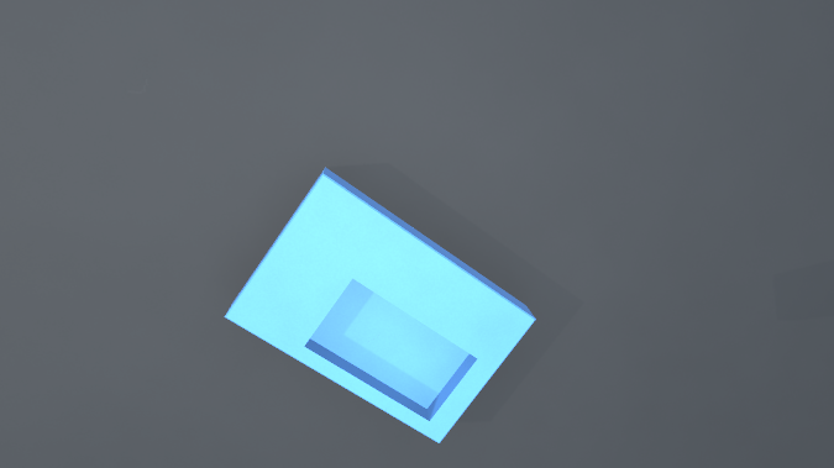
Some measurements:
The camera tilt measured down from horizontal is 76 deg.
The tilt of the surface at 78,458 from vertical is 90 deg.
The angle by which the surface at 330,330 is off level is 0 deg.
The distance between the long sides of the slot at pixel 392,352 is 0.030 metres.
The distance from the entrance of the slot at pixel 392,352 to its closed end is 0.010 metres.
